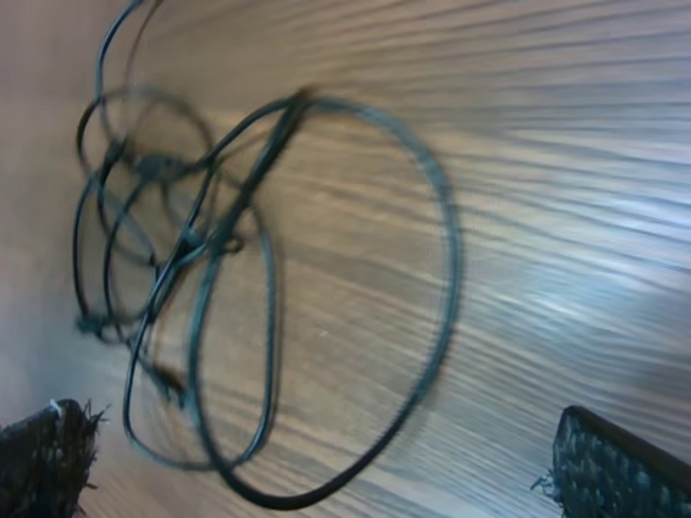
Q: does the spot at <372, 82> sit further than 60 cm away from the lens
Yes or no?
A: no
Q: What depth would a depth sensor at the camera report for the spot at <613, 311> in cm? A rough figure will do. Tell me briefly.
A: 18 cm or so.
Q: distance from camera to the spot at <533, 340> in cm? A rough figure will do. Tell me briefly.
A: The camera is 20 cm from the spot at <533, 340>.
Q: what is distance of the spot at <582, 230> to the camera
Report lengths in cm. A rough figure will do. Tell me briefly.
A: Maybe 19 cm.
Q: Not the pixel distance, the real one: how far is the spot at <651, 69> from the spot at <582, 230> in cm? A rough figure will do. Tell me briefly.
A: About 6 cm.
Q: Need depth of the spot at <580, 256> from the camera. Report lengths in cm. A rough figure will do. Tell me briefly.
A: 19 cm or so.
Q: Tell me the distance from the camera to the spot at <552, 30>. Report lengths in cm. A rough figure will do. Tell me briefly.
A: About 20 cm from the camera.
